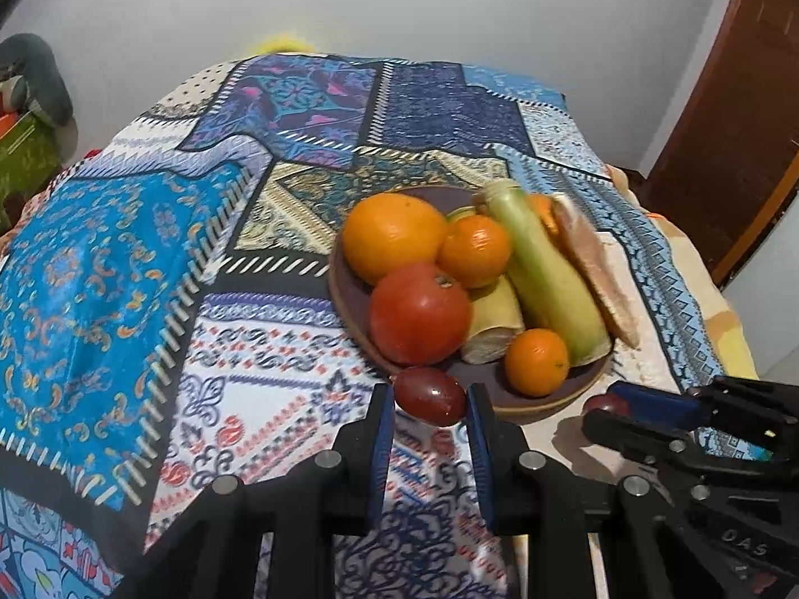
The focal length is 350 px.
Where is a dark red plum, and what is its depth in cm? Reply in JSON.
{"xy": [430, 402], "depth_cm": 11.5}
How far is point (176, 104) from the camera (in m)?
0.27
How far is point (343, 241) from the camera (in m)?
0.18
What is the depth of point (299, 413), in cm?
15.2
